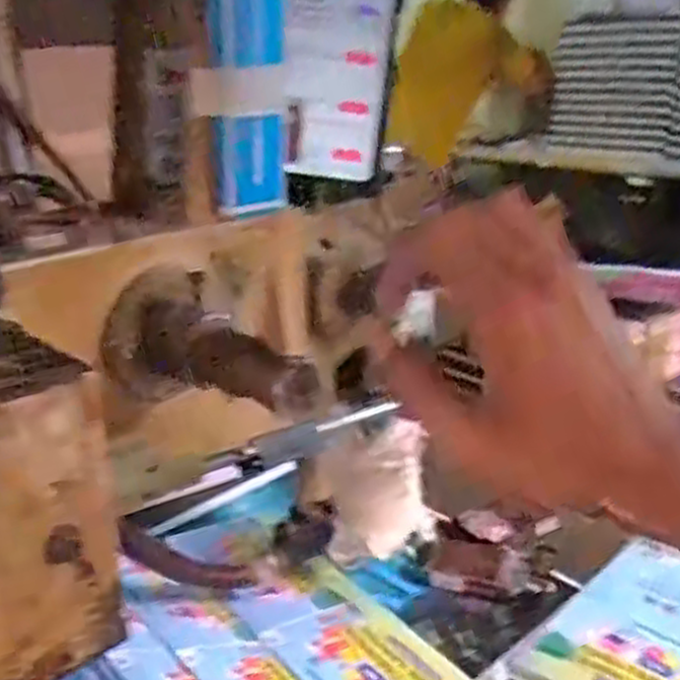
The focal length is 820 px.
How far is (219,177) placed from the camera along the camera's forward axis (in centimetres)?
44.7

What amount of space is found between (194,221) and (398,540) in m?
0.32

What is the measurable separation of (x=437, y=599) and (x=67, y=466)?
42.4 centimetres

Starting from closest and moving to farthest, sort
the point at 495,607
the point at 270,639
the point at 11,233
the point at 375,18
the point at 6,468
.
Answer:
the point at 6,468 < the point at 11,233 < the point at 375,18 < the point at 270,639 < the point at 495,607

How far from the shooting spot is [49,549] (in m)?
0.30

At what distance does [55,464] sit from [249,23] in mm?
253

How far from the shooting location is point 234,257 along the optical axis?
46.2 centimetres

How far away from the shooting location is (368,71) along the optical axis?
0.52 meters

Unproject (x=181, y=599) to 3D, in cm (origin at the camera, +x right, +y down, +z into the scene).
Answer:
(-11.9, 19.5, 59.5)

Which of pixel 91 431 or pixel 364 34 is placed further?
pixel 364 34

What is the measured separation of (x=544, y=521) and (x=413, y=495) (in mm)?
132

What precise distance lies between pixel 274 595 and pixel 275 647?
6.1cm

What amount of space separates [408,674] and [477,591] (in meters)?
0.12

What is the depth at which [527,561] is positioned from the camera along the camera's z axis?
0.68 meters

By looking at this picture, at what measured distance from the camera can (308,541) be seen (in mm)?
627

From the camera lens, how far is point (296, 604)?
61.9 cm

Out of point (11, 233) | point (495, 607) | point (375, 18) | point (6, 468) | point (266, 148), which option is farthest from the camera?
point (495, 607)

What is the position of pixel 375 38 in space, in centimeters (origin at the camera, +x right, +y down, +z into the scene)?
(2.1, -18.1, 51.4)

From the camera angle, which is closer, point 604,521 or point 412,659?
point 412,659

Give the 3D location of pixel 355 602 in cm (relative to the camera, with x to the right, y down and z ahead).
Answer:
(1.2, 21.0, 63.7)

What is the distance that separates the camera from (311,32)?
1.679ft

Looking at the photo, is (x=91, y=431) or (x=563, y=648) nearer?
(x=91, y=431)

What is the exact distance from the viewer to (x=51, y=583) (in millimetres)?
302
